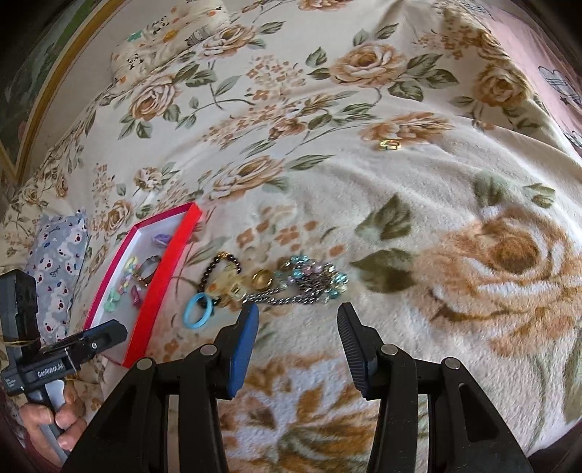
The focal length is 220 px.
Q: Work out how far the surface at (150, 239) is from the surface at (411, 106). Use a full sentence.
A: The 3D distance between the surface at (150, 239) and the surface at (411, 106) comes to 59 cm.
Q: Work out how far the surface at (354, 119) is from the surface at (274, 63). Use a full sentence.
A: The 3D distance between the surface at (354, 119) and the surface at (274, 63) comes to 28 cm.
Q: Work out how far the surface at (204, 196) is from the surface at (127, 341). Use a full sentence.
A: The 3D distance between the surface at (204, 196) and the surface at (127, 341) comes to 29 cm.
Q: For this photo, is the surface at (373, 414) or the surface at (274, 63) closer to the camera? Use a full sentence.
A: Of the surface at (373, 414) and the surface at (274, 63), the camera is closer to the surface at (373, 414).
